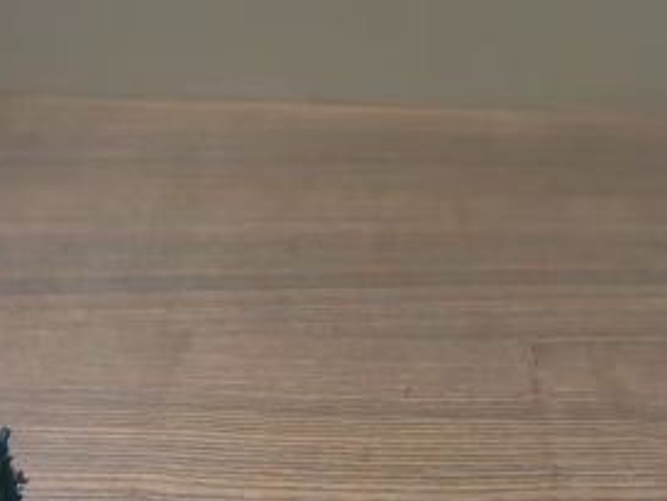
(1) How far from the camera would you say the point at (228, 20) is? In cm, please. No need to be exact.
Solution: 60 centimetres
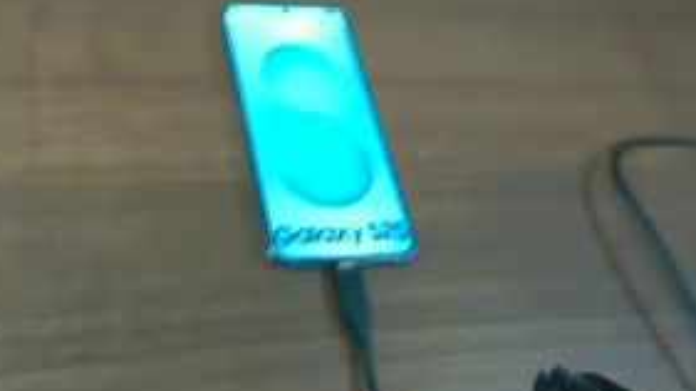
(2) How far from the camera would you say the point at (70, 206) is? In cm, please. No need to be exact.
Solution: 33 centimetres
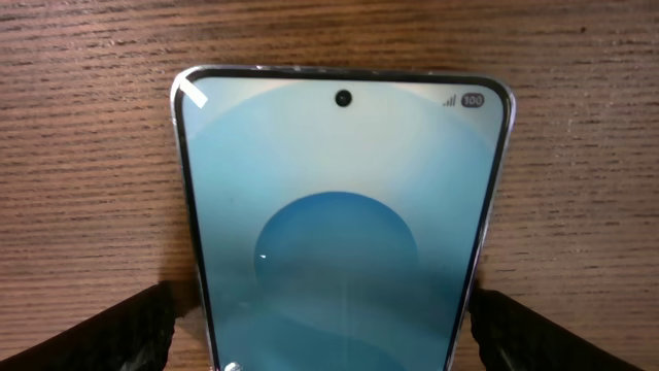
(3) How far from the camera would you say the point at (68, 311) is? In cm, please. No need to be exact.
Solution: 10 centimetres
